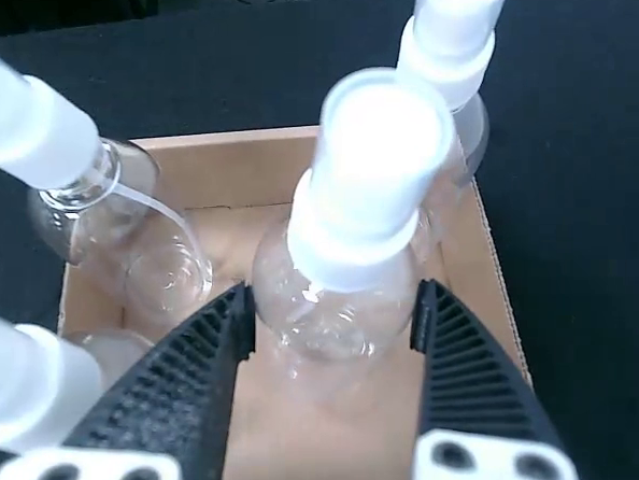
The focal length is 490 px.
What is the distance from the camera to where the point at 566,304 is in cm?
21.4

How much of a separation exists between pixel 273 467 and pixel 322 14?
0.790ft

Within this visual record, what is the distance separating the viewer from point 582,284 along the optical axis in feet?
0.714

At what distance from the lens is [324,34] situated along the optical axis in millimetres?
280

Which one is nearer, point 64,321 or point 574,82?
point 64,321

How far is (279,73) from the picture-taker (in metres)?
0.271

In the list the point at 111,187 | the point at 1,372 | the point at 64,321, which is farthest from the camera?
the point at 64,321

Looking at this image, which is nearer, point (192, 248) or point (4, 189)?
point (192, 248)

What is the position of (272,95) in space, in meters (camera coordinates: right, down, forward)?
(-0.026, -0.079, 0.266)

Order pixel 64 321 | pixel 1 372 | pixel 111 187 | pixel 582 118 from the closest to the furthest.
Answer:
pixel 1 372
pixel 111 187
pixel 64 321
pixel 582 118

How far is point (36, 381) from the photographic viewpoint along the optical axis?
87 millimetres

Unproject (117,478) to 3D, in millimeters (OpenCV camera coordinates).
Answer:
(-30, 35, 71)

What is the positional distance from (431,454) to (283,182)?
0.160 m

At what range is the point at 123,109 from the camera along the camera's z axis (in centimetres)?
26.7

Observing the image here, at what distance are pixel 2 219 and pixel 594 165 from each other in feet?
0.968

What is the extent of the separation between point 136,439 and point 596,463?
183mm

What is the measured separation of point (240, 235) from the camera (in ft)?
0.761

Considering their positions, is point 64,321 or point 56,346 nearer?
point 56,346

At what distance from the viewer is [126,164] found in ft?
0.453

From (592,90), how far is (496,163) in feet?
0.226

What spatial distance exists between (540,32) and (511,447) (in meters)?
0.263

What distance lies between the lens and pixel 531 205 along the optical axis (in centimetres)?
23.3

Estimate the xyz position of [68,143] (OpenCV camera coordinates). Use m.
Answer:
(-0.059, -0.023, 0.114)
